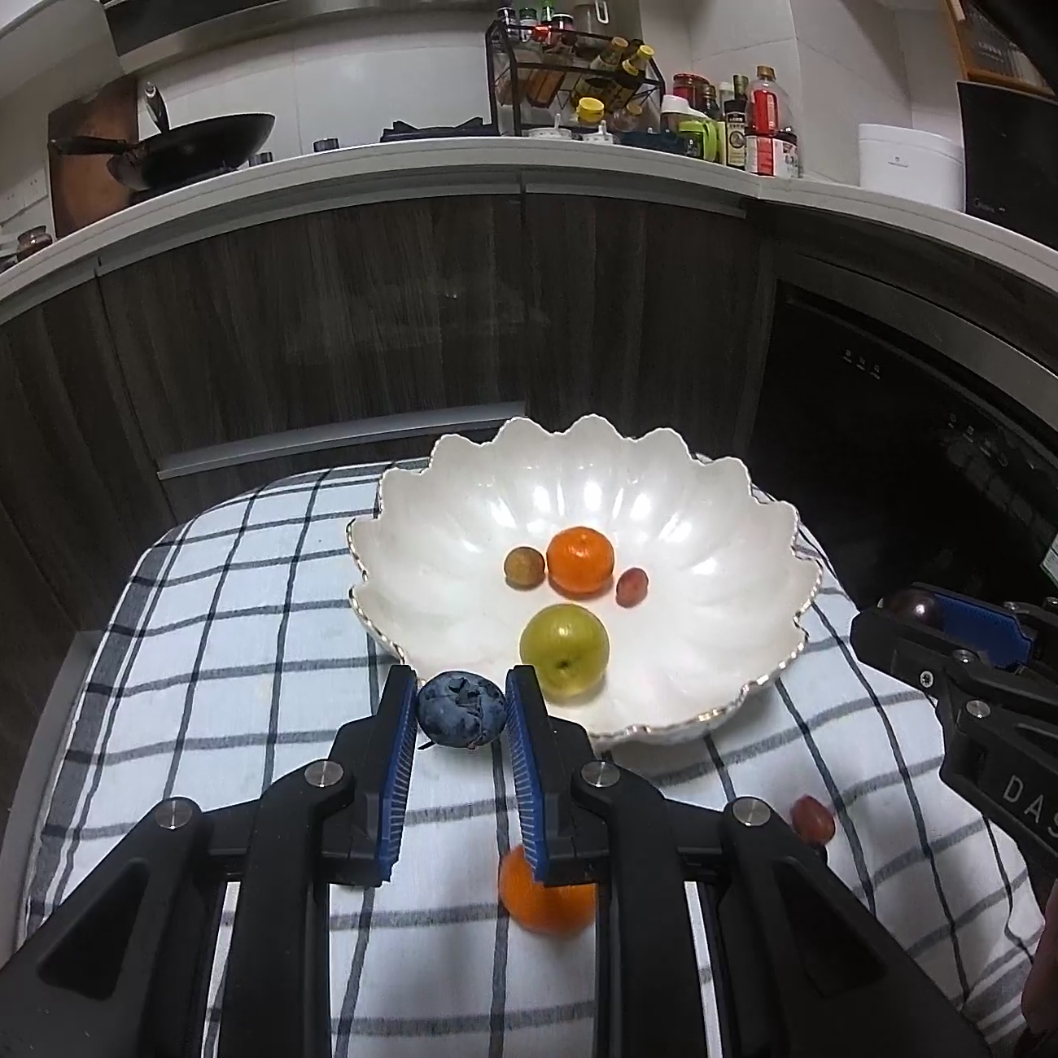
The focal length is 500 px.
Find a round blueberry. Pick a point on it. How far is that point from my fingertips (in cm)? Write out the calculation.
Where the fingertips would meet: at (457, 684), depth ≈ 13.1 cm
Round blueberry: at (459, 706), depth ≈ 11.2 cm
Forward = object depth − fingertip depth = 11.2 − 13.1 = -1.9 cm
Right of the fingertips ≈ 0.0 cm
Down from the fingertips ≈ 0.1 cm
Distance = √(forward² + right² + down²) = √((-1.9)² + 0.0² + 0.1²) = 1.9 cm
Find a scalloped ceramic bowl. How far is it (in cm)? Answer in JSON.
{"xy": [717, 622], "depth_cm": 28.8}
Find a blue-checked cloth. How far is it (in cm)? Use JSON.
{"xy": [233, 659], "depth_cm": 30.2}
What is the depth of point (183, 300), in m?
0.54
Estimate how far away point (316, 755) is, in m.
0.25
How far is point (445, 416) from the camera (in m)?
0.71
